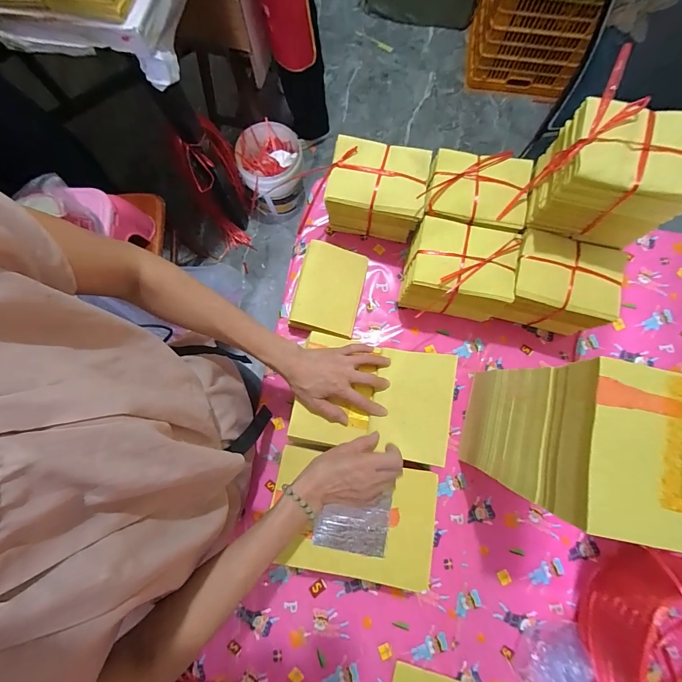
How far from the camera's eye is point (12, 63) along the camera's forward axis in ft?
3.783

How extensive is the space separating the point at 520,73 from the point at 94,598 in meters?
2.043

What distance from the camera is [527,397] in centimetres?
44.6

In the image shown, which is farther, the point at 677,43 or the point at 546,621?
the point at 677,43

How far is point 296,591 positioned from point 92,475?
49.3 cm

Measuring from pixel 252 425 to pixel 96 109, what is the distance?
4.911 feet

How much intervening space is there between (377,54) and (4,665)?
2123mm

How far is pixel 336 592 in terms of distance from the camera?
22.13 inches

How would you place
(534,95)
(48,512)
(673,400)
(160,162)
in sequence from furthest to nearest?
1. (534,95)
2. (160,162)
3. (673,400)
4. (48,512)

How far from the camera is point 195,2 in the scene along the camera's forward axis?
102.0 cm

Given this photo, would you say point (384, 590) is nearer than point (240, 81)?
Yes

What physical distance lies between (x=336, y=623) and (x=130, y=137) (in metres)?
1.713

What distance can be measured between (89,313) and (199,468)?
0.500ft

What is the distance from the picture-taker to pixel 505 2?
1257 millimetres

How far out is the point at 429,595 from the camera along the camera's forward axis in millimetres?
560

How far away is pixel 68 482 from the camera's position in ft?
0.654

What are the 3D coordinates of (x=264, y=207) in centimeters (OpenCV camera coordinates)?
(-33.3, -58.6, 148.6)

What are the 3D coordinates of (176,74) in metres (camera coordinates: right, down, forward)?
(-0.390, -0.631, 0.803)

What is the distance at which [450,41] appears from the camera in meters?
1.592

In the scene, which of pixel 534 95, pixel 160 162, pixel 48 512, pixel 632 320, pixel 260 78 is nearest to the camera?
pixel 48 512

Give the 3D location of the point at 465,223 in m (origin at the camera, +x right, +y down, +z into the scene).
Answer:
(0.206, -0.193, 0.558)

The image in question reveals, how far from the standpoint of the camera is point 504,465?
0.454 metres
